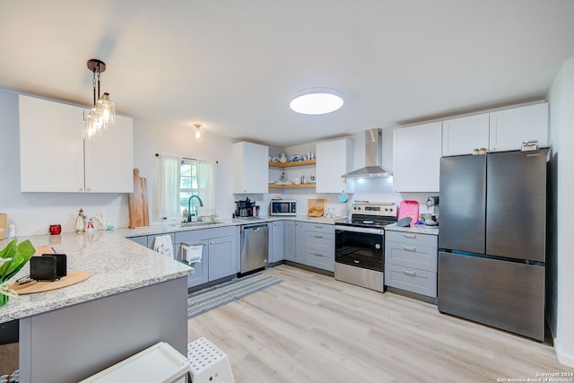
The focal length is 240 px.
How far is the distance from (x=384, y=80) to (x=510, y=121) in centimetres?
161

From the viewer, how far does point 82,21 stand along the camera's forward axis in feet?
4.68

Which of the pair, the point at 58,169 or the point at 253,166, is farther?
the point at 253,166

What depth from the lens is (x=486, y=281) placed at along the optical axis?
2377 millimetres

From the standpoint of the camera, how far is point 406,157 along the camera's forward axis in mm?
3295

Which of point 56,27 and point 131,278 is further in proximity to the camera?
point 56,27

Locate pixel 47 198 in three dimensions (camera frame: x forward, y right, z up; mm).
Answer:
(2584, -2621, -79)

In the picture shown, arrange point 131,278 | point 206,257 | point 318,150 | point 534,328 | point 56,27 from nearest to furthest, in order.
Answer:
point 131,278, point 56,27, point 534,328, point 206,257, point 318,150

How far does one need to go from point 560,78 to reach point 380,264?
98.3 inches

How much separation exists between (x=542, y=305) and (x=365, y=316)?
1542 mm

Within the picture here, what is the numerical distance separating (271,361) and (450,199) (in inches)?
95.1

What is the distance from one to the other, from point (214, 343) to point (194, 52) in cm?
242

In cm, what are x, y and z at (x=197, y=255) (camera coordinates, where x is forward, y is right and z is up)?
(305, -115, -82)

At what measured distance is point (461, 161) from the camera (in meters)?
2.54

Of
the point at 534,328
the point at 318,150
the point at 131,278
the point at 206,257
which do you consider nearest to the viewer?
the point at 131,278

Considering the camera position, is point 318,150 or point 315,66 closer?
point 315,66

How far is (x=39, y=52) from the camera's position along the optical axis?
1.73 metres

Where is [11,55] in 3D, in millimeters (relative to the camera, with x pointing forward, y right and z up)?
(1762, -2062, 1019)

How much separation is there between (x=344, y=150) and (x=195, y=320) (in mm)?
3202

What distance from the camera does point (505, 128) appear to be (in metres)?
2.59

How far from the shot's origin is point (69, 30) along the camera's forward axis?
1491 millimetres

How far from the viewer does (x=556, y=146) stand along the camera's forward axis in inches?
81.9

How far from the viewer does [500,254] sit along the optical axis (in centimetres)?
231
